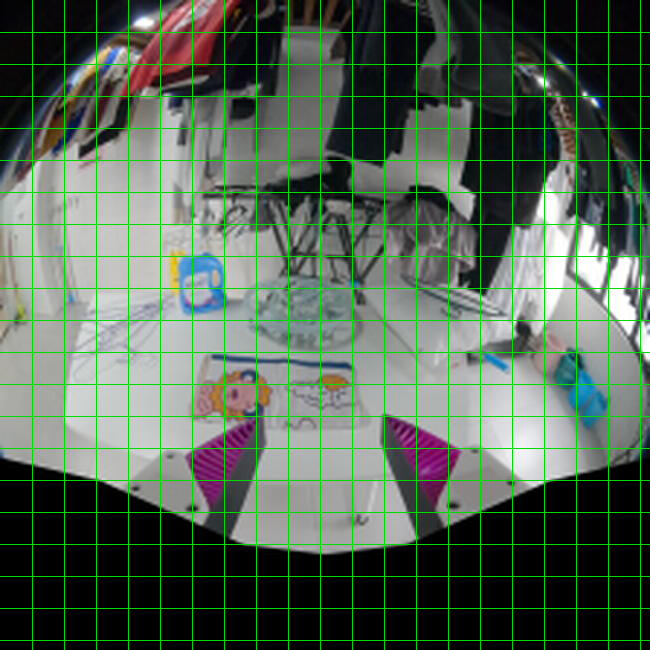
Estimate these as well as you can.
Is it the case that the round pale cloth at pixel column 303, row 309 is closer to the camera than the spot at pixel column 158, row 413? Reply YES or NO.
NO
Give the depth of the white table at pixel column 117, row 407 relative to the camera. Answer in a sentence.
Measured from the camera, the white table at pixel column 117, row 407 is 15 in away.
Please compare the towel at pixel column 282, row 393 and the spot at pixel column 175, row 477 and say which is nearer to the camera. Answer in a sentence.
Out of the towel at pixel column 282, row 393 and the spot at pixel column 175, row 477, closest to the camera is the spot at pixel column 175, row 477.
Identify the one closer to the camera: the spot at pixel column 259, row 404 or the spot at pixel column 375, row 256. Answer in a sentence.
Looking at the spot at pixel column 259, row 404 and the spot at pixel column 375, row 256, the camera sits closer to the spot at pixel column 259, row 404.
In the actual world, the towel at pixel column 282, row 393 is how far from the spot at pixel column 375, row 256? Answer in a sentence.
The distance of the towel at pixel column 282, row 393 from the spot at pixel column 375, row 256 is about 43 in.
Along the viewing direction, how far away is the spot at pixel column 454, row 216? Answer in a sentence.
Measured from the camera, the spot at pixel column 454, row 216 is 47 in away.
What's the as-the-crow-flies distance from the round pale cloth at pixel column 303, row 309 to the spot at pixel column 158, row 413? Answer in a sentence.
From the round pale cloth at pixel column 303, row 309 to the spot at pixel column 158, row 413 it is 20 in.
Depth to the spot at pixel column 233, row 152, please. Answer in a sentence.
From the viewpoint of this photo, the spot at pixel column 233, row 152 is 52 in away.
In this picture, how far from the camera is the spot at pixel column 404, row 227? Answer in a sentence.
From the lens, the spot at pixel column 404, row 227 is about 46 in away.
